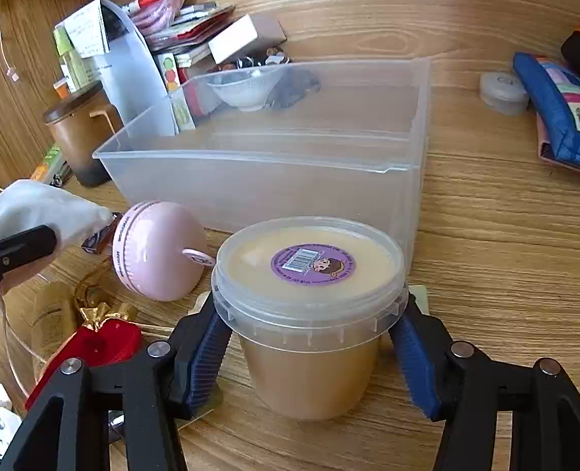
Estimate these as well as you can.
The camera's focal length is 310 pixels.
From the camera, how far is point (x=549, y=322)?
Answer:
~12.6 centimetres.
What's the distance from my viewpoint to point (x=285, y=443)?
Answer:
~12.6 centimetres.
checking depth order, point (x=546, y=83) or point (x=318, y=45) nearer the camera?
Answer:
Point (x=546, y=83).
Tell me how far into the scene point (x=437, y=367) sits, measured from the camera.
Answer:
~7.0 centimetres.
